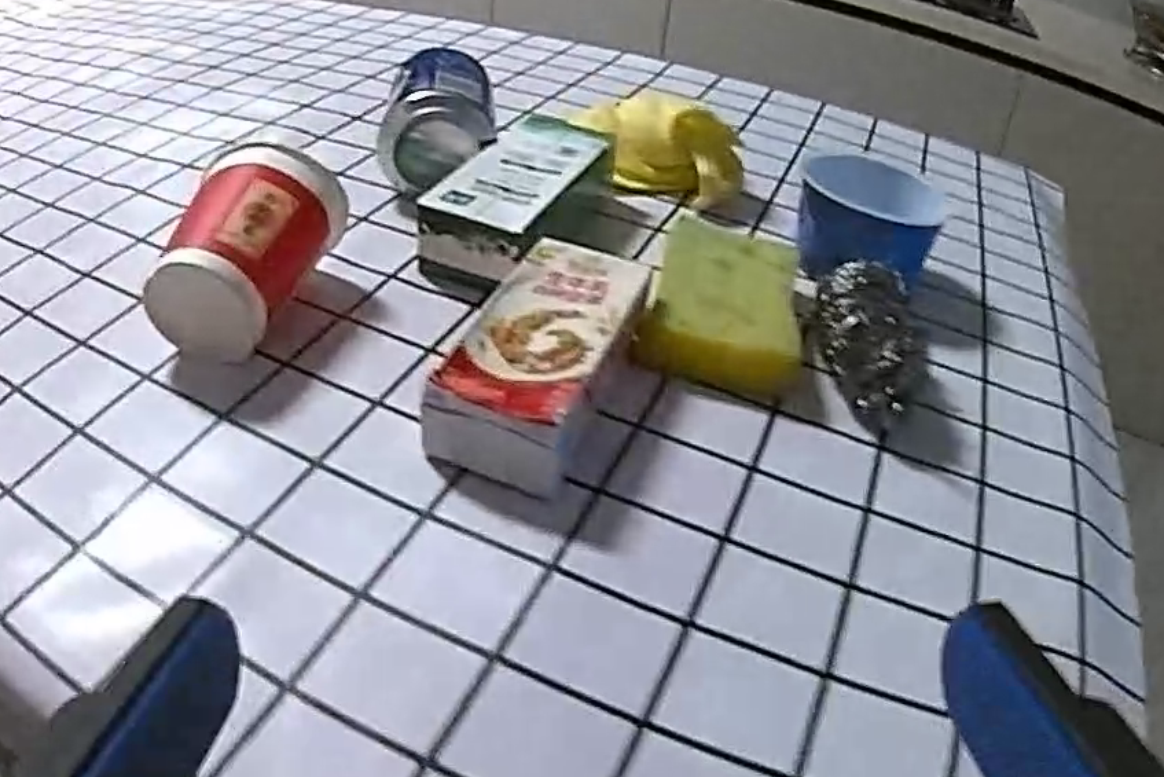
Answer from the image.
- What width must the gripper clear to close on the carton?
(A) 0.018 m
(B) 0.054 m
(C) 0.095 m
(D) 0.031 m
- B
- The clutter mid-worktop or the carton, which one's closer?
(A) the clutter mid-worktop
(B) the carton
- A
- distance from the carton at (536,362) to the clutter mid-worktop at (472,737)?
(A) 0.419 m
(B) 0.755 m
(C) 0.129 m
(D) 0.232 m
- C
